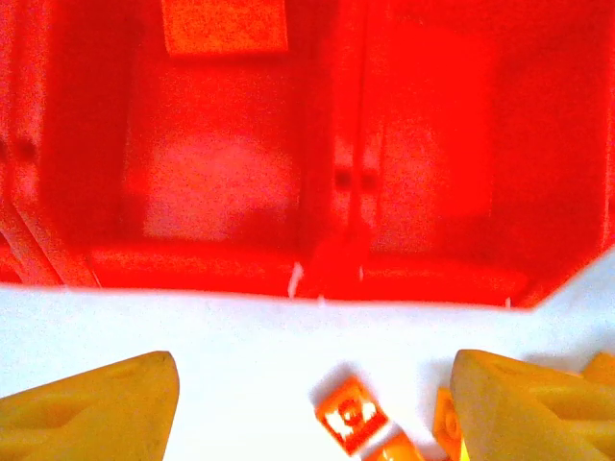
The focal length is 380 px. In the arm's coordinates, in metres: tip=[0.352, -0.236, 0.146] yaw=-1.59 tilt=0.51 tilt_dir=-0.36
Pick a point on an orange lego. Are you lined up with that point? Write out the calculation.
Orange lego: pixel (351, 415)
Going straight down, the gripper lands at: (274, 296)
Offset right in the picture ≈ 0.042 m
Offset up in the picture ≈ -0.068 m
Picture right, in the arm's axes = (cos(yaw), sin(yaw)) = (cos(-1.59), sin(-1.59)) = (-0.019, -1.000)
Picture up, in the arm's axes = (-sin(yaw), cos(yaw)) = (1.000, -0.019)
Move = offset right · picture right + offset up · picture up = 0.042 · (-0.019, -1.000) + (-0.068) · (1.000, -0.019) = (-0.069, -0.041) m
New position = tip + move = (0.352, -0.236) + (-0.069, -0.041) = (0.283, -0.277) m
Length of the move = √((-0.069)² + (-0.041)²) = 0.080 m
Lined up (within 0.02 m)? 0.080 ≥ 0.02, so no
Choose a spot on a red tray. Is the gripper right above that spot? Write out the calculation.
Red tray: pixel (338, 149)
Going straight down, the gripper lands at: (274, 296)
Offset right in the picture ≈ 0.020 m
Offset up in the picture ≈ 0.067 m
Picture right, in the arm's axes = (cos(yaw), sin(yaw)) = (cos(-1.59), sin(-1.59)) = (-0.019, -1.000)
Picture up, in the arm's axes = (-sin(yaw), cos(yaw)) = (1.000, -0.019)
Move = offset right · picture right + offset up · picture up = 0.020 · (-0.019, -1.000) + 0.067 · (1.000, -0.019) = (0.067, -0.021) m
New position = tip + move = (0.352, -0.236) + (0.067, -0.021) = (0.419, -0.257) m
Length of the move = √(0.067² + (-0.021)²) = 0.070 m
Lined up (within 0.02 m)? 0.070 ≥ 0.02, so no
